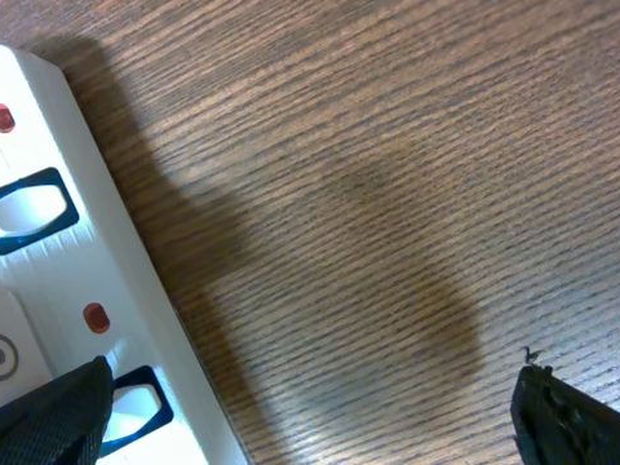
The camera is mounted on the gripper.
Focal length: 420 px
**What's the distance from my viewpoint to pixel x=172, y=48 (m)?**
Close to 0.118 m.

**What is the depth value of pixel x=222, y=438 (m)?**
0.115 m.

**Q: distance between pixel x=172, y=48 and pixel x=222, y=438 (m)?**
roughly 0.110 m

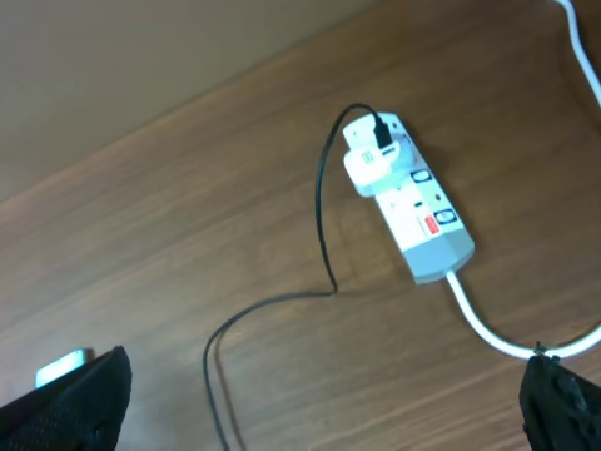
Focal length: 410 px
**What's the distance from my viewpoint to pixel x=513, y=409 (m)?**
Close to 0.322 m.

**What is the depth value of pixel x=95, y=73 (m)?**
0.563 m.

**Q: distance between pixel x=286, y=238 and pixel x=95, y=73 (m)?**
roughly 0.354 m

